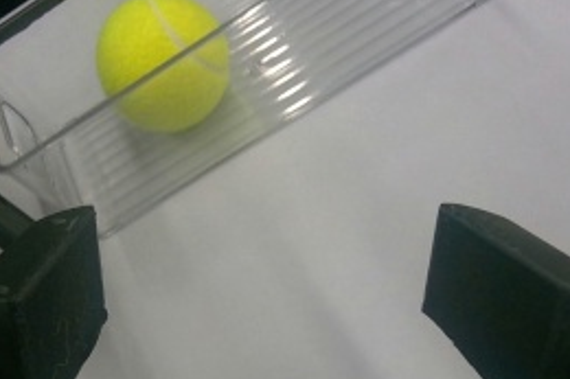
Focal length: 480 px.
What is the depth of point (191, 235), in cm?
24.3
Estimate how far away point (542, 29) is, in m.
0.227
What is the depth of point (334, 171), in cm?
23.1
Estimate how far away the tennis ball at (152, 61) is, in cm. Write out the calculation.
Real span ≈ 6.3 cm
Edges: (97, 61), (226, 61)
Span in the image = 226 - 97 = 129 px
Distance from the camera = focal length × real span / span in the image = 480 × 6.3 / 129 = 23.4 cm
